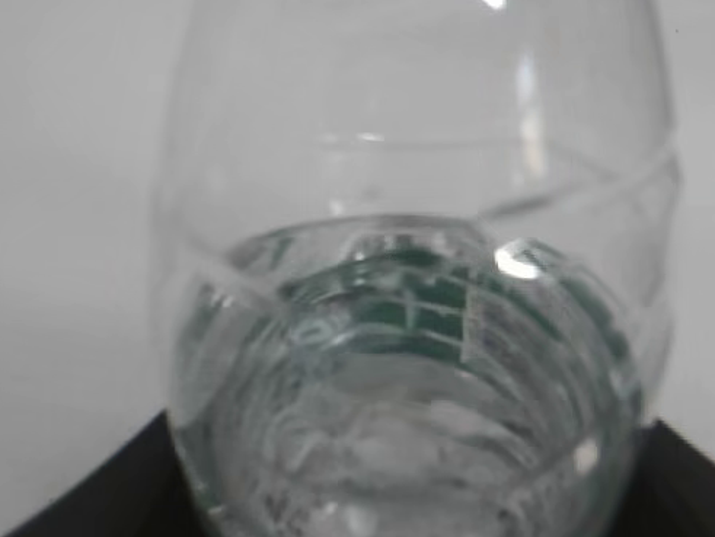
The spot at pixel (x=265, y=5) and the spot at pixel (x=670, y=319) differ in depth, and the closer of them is the spot at pixel (x=670, y=319).
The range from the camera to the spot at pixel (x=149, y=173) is 27.7 centimetres.
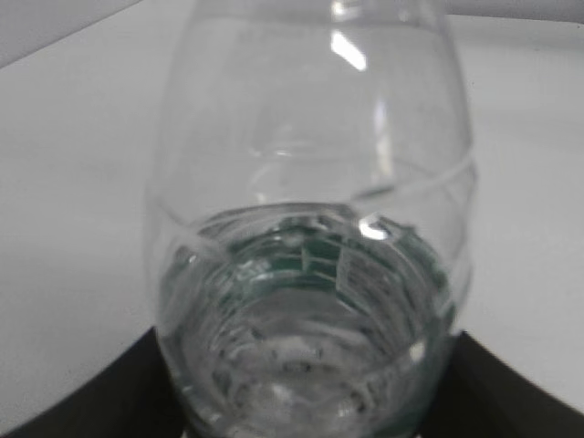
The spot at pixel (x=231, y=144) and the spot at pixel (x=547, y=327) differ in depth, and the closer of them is the spot at pixel (x=547, y=327).
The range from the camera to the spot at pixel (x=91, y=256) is 22.2 centimetres.
